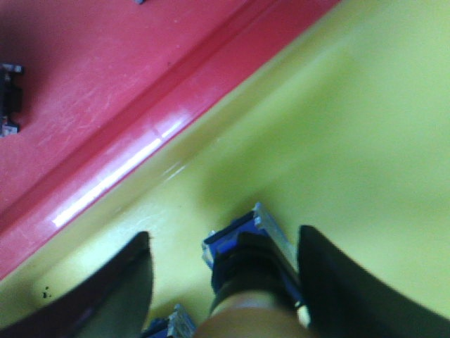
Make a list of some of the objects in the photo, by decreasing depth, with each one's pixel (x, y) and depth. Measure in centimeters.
red plastic tray: [105, 84], 15.4 cm
blue electronic component: [259, 223], 14.0 cm
black plastic part: [256, 263], 11.7 cm

